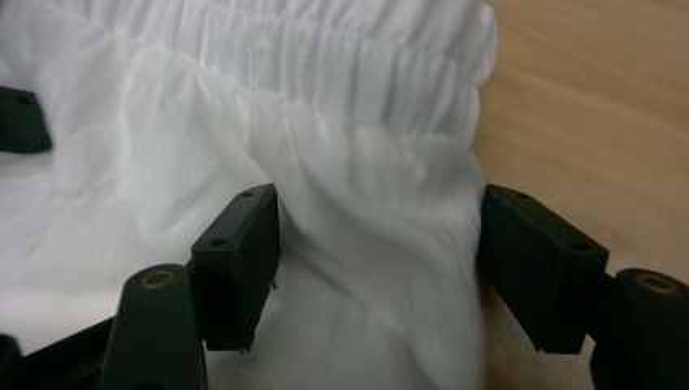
The distance from the camera to the garment located at <244, 122> exceeds that to the point at <316, 236> by 1.1 inches.
The distance from the camera to the point at <106, 82> exceeds that to the point at <273, 135> by 1.3 inches.
The distance from the camera to the point at <254, 127> exceeds that to the point at <281, 285> by 1.1 inches.
The distance from the camera to the point at <54, 246> exceeds that to the point at <478, 174> by 0.9 inches.
As the crow flies, the point at <281, 285> to the garment located at <244, 122> is 2.4 inches.
